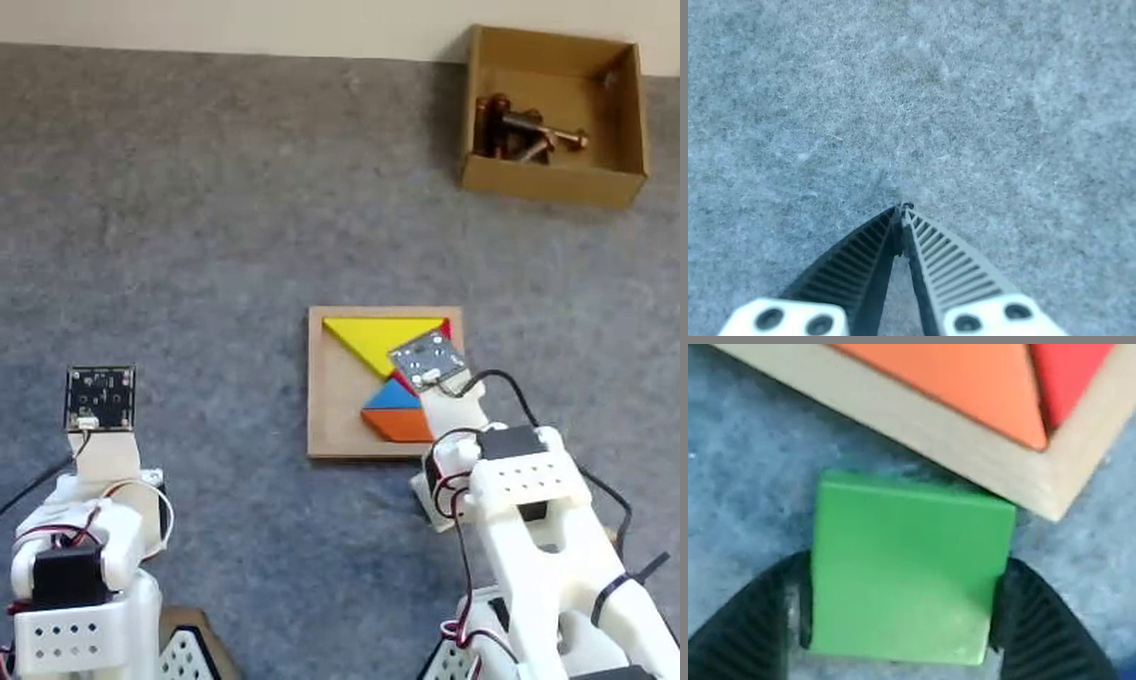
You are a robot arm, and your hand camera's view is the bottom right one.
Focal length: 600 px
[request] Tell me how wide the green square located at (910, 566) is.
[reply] ~3.4cm.
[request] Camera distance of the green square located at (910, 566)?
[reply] ~10.6cm.
